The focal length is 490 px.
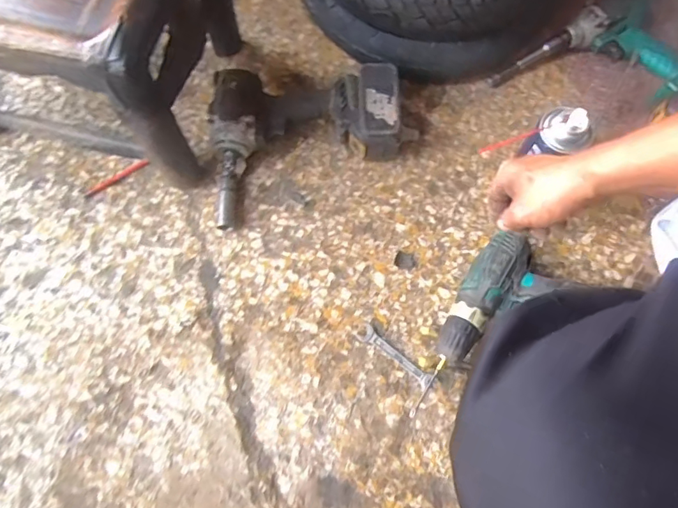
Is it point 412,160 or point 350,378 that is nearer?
point 350,378

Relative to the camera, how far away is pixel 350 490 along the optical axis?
1.818 feet

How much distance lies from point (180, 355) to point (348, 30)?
0.477 m

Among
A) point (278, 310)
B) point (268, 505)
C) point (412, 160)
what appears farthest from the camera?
point (412, 160)

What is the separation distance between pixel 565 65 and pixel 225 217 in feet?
1.766

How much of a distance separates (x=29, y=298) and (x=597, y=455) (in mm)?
641

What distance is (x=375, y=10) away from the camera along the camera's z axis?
59.3cm

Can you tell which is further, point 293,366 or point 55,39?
point 293,366

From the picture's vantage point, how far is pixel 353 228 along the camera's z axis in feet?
2.123

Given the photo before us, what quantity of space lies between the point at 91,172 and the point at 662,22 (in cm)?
87.1

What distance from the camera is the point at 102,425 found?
569mm

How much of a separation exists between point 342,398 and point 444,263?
21.3 centimetres

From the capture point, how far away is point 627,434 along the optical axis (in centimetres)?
20.5

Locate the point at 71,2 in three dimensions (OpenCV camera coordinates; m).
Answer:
(-0.273, -0.256, 0.496)

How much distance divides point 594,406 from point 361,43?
1.872 feet

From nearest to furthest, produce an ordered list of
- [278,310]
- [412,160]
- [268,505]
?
[268,505] → [278,310] → [412,160]

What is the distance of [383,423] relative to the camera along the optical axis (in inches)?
22.64

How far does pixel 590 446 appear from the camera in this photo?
0.678ft

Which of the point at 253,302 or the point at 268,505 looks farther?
the point at 253,302

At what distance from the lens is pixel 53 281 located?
2.028 ft

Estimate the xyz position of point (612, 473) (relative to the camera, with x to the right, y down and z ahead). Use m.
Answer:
(0.113, 0.091, 0.201)

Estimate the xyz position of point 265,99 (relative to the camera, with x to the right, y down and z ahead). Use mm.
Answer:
(-96, -202, 636)

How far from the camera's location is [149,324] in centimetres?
60.5
